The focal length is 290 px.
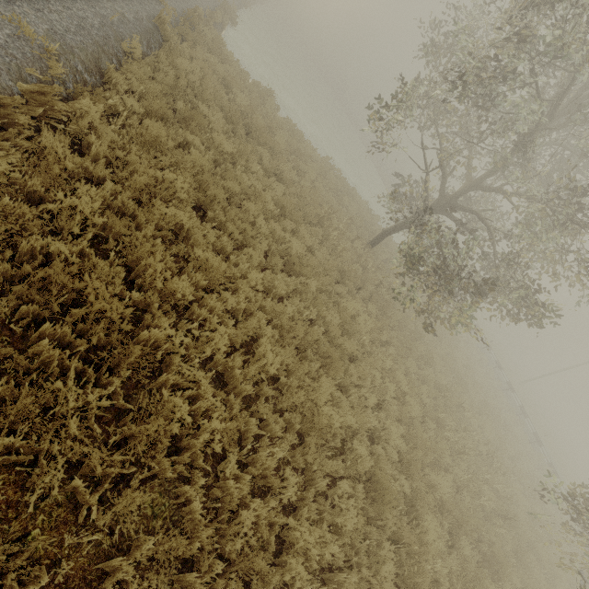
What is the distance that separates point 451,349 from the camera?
1614 cm

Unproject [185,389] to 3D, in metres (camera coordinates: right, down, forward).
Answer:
(-1.56, 1.37, 4.22)

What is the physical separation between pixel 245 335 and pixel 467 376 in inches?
624

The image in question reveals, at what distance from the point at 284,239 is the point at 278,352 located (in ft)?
12.9

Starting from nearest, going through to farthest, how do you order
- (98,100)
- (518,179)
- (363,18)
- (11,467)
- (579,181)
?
(11,467)
(98,100)
(518,179)
(579,181)
(363,18)

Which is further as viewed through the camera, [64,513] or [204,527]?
[204,527]

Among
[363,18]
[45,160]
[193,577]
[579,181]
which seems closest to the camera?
[193,577]

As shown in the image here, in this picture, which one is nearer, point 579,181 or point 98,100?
point 98,100

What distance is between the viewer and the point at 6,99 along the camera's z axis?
368 centimetres

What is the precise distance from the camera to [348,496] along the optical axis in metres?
5.39

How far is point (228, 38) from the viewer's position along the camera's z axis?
1817 centimetres

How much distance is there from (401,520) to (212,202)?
7.72m

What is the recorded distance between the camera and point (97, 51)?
602cm

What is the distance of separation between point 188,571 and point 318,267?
22.6 feet

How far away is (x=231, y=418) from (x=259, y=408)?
47cm

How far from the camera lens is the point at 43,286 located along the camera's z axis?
3.29 meters

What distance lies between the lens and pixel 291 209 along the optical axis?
9062 mm

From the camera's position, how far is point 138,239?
4.62m

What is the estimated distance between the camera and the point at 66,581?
2.54 metres

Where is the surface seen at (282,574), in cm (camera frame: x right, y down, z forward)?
(-16, 358, 376)
